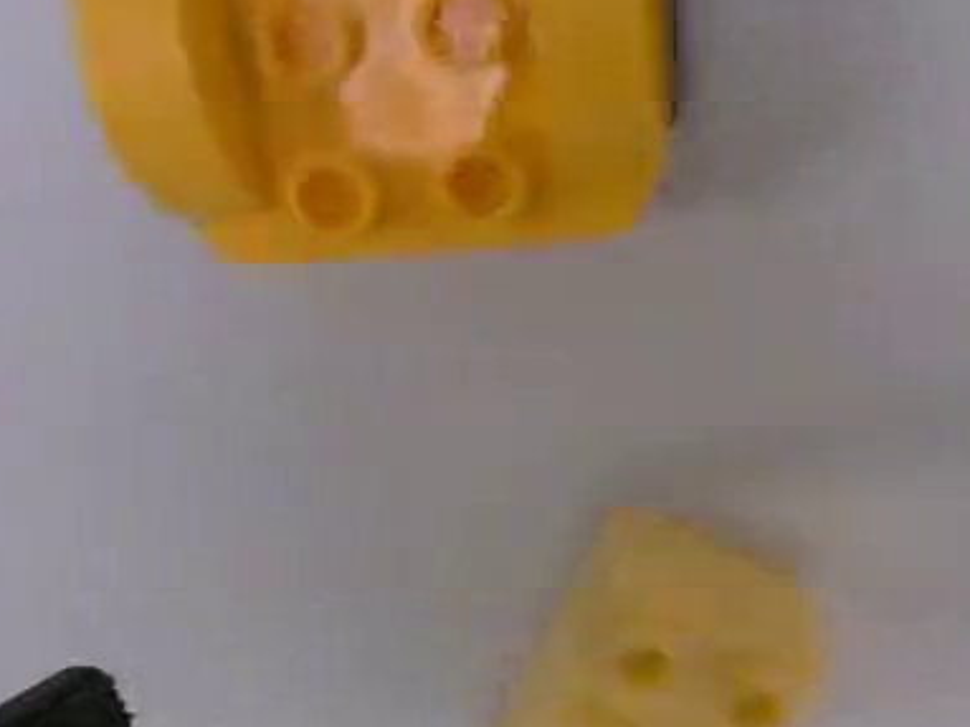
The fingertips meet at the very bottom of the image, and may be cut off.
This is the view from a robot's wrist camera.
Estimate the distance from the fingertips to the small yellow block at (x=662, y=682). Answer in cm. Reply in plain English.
The fingertips are 3.8 centimeters from the small yellow block at (x=662, y=682).
